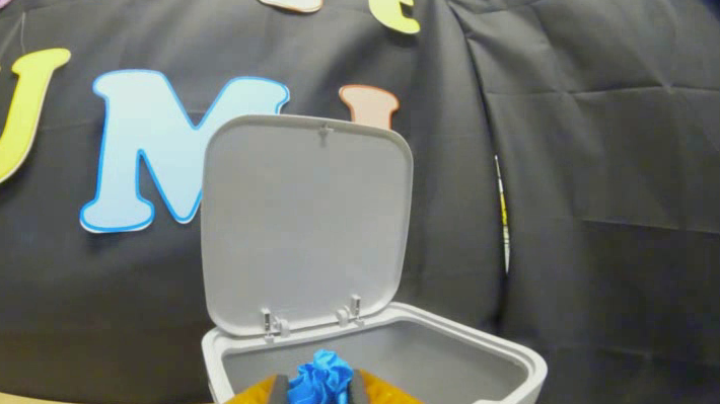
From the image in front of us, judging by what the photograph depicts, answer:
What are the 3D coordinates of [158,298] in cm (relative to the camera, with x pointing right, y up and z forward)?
(-35.2, -19.0, 46.7)

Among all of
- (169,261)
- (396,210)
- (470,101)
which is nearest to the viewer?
(396,210)

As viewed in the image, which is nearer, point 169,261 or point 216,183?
point 216,183

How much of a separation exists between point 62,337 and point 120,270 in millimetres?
203

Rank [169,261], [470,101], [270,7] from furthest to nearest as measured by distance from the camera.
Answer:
[470,101], [270,7], [169,261]

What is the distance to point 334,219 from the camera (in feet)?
0.99

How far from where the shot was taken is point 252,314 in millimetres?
253

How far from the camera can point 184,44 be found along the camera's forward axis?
1.830 ft

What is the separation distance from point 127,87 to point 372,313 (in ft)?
2.06

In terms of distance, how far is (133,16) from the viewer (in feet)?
1.59

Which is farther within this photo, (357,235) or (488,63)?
(488,63)

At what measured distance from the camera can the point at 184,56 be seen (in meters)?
0.56

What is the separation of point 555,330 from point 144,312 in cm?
103.6

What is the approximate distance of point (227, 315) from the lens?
0.24 metres

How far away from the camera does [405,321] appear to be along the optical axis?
0.978 ft

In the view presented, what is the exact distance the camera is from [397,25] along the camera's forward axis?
93.9 centimetres

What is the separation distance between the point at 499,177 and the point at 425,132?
0.32 m

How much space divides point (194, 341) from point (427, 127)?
858mm

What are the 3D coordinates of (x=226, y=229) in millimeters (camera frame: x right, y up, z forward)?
(-107, -24, 244)

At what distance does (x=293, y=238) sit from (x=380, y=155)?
0.13m

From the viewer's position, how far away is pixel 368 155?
0.32 metres

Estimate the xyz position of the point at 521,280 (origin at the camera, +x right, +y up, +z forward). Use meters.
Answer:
(0.504, -0.255, 0.879)

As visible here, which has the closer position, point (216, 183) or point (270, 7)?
point (216, 183)
